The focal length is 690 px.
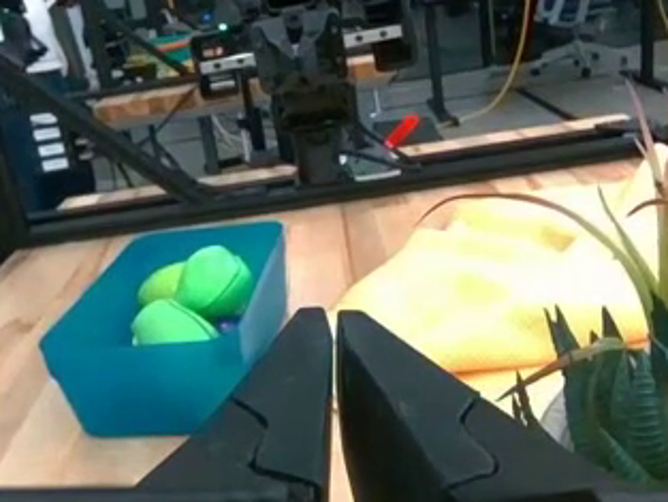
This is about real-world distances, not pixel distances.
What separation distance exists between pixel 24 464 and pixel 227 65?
0.337 meters

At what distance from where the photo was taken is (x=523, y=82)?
4.792 metres

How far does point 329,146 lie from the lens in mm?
757

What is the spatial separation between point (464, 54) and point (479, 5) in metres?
0.325

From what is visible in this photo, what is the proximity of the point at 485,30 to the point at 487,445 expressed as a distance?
4890 millimetres

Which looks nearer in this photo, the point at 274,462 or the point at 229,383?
the point at 274,462

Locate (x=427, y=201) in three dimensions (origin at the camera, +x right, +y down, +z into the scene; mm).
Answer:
(97, -52, 733)

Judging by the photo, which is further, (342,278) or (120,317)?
(342,278)

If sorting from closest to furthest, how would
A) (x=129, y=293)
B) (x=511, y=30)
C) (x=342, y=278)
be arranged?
(x=129, y=293) < (x=342, y=278) < (x=511, y=30)

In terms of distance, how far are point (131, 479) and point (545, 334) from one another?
25.6 centimetres

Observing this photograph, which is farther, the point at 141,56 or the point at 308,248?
the point at 141,56

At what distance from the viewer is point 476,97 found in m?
4.585

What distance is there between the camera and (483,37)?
15.279 ft

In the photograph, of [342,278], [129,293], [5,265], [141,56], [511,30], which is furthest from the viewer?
[511,30]

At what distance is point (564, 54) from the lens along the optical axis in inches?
185.87

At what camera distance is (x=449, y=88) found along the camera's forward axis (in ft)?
15.528

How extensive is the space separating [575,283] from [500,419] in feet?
1.526

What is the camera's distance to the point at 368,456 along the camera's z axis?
88 millimetres

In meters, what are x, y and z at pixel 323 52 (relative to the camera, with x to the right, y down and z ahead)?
(-0.009, -0.158, 0.549)

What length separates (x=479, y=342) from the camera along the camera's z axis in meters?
0.423

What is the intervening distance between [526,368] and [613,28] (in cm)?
482.4

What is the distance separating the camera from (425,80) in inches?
184.02

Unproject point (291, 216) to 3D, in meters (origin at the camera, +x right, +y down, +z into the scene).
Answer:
(-0.047, -0.037, 0.751)
